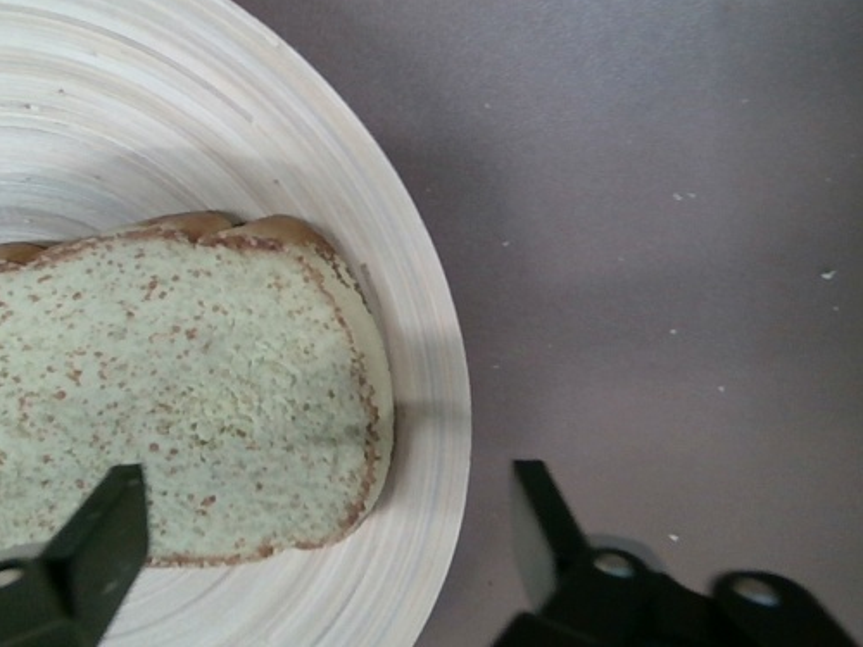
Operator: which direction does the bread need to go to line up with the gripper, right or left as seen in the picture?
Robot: right
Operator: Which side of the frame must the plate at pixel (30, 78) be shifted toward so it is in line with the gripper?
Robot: right
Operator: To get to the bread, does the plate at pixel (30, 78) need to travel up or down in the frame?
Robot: down
